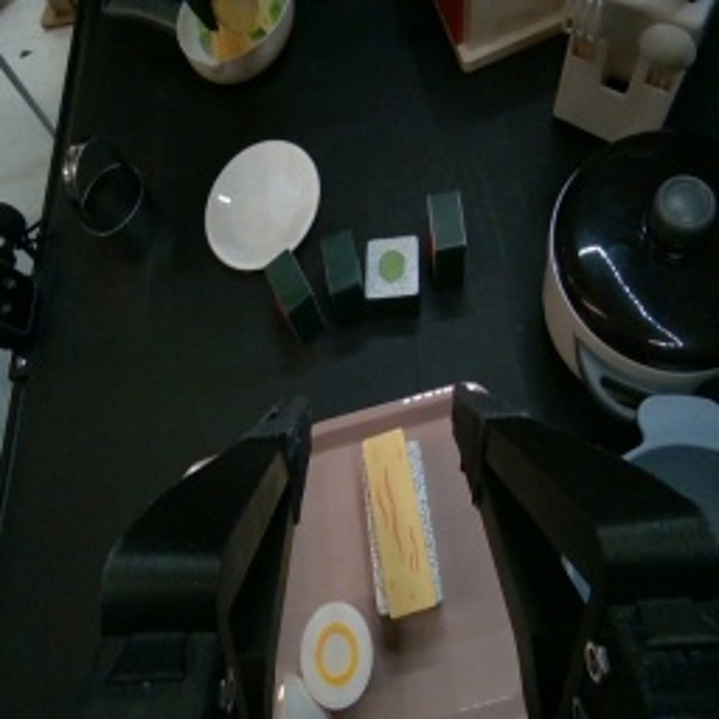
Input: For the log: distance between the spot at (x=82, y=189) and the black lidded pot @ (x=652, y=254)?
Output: 500 millimetres.
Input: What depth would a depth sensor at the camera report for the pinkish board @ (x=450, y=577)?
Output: 326 millimetres.
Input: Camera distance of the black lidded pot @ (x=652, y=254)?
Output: 287 millimetres.
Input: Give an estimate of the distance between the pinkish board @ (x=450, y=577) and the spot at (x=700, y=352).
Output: 198 millimetres.
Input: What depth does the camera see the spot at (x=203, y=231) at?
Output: 463 millimetres.
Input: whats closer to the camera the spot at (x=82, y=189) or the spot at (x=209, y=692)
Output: The spot at (x=209, y=692).
